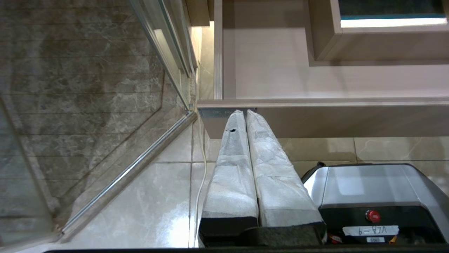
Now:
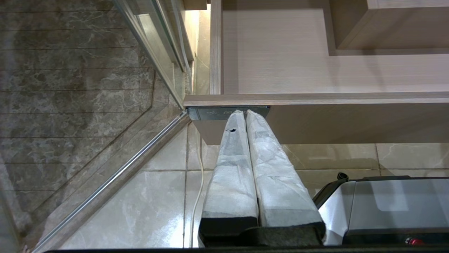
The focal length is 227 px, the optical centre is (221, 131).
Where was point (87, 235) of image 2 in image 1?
[107, 217]
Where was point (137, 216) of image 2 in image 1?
[150, 201]
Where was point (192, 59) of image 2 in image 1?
[196, 67]
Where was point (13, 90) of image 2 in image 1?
[40, 93]
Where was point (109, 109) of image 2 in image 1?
[125, 110]
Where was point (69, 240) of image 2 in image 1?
[92, 221]
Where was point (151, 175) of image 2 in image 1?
[161, 166]
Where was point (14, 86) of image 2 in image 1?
[41, 90]
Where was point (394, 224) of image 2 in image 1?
[358, 200]
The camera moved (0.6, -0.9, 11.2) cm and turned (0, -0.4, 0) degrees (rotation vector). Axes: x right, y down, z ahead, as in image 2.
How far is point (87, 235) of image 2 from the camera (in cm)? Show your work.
Match in image 1: (107, 217)
Lens distortion: small
With the camera's turn undone = (107, 217) rotated by (0, 0.4, 0) degrees = (109, 217)
Shift in x = 109 - 87 = 22 px
Pixels from centre = 109 - 221 = -112 px
Depth = (focal length * move right - pixels from centre * move ahead) / shift = (227 * 0.6 - (-112) * 11.2) / 22 = (136.2 - (-1254.4)) / 22 = 1390.6 / 22 = 63.2 cm
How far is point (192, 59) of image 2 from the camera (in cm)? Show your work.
Match in image 1: (196, 67)
Lens distortion: small
With the camera's turn undone = (196, 67) rotated by (0, 0.4, 0) degrees = (198, 67)
Shift in y = 67 - 59 = 8 px, too small to triangulate
Estimated depth ≈ 72.1 cm
